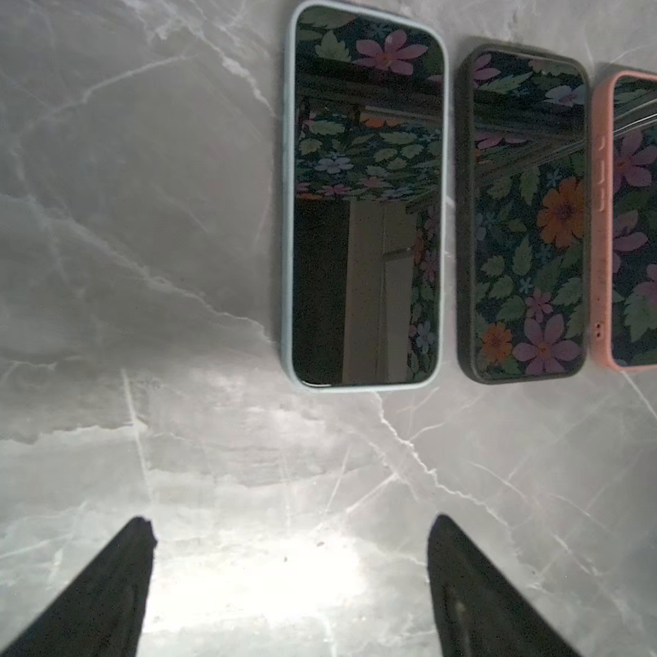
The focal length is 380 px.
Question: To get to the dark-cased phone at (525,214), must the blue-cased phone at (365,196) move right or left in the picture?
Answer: right

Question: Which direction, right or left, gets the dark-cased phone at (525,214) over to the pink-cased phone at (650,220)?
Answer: right

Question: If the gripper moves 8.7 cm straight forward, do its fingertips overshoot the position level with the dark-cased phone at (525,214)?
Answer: Nope.

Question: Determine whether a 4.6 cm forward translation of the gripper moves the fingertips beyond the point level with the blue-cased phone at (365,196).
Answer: Nope.

